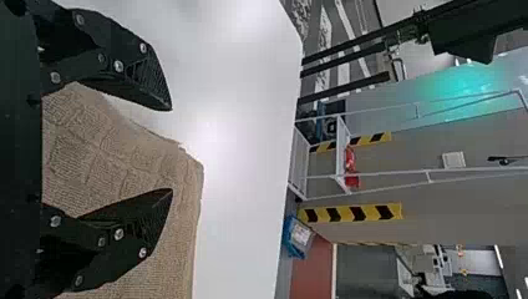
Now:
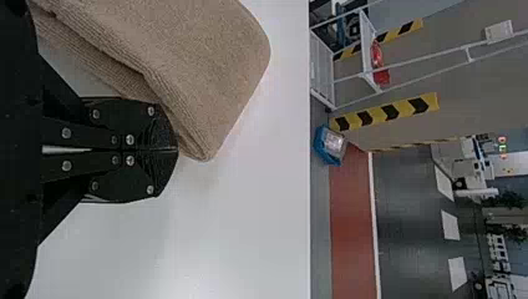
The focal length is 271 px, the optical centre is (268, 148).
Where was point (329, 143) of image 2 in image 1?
[296, 235]
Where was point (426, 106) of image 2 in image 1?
[391, 215]
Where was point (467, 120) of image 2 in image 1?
[427, 232]
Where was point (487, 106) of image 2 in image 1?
[445, 224]
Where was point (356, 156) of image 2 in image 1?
[321, 248]
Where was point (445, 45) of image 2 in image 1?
[409, 161]
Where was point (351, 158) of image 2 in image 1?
[316, 251]
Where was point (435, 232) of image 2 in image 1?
out of view
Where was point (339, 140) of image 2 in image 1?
[306, 232]
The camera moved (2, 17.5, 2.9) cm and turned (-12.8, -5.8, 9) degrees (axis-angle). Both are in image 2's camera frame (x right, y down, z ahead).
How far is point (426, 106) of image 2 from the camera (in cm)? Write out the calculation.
Match in image 1: (391, 215)
Lens distortion: small
With the camera's turn undone = (391, 215) rotated by (12.8, 5.8, -9) degrees = (427, 133)
Shift in y = 133 - 106 = 27 px
Pixels from centre = 133 - 148 = -15 px
Depth = (focal length · move down - pixels from centre · move ahead) / shift = (271 · 17.5 - (-15) · 2.9) / 27 = (4742.5 - (-43.5)) / 27 = 4786 / 27 = 177.3 cm
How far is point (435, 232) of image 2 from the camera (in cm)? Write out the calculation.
Match in image 1: out of view, so can't triangulate
Estimated depth ≈ 463.5 cm
